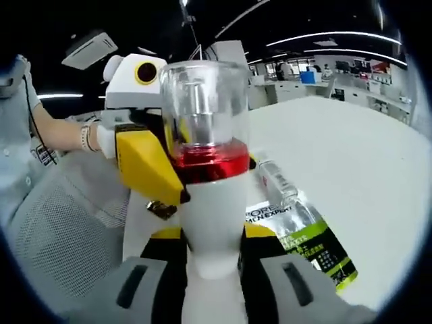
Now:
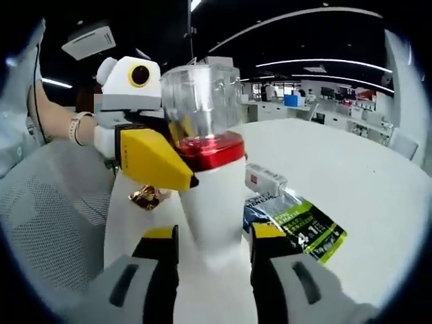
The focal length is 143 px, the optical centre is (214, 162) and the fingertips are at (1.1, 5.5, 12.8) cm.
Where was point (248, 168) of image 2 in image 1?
[262, 168]
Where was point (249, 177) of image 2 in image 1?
[261, 177]
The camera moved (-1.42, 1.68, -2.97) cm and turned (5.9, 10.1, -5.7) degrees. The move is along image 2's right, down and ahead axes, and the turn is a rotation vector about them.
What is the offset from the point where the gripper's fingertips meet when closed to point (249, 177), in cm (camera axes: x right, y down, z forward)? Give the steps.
Match in image 1: (261, 177)
Lens distortion: too large to triangulate
Depth by eye ≈ 24.6 cm
Right of the camera ≈ 6.2 cm
Down from the camera ≈ 2.7 cm
Offset = (right, down, depth) − fingertips = (6.2, 2.7, 24.6) − (1.1, 5.5, 12.8) = (5.1, -2.8, 11.8) cm
Between the fingers? no
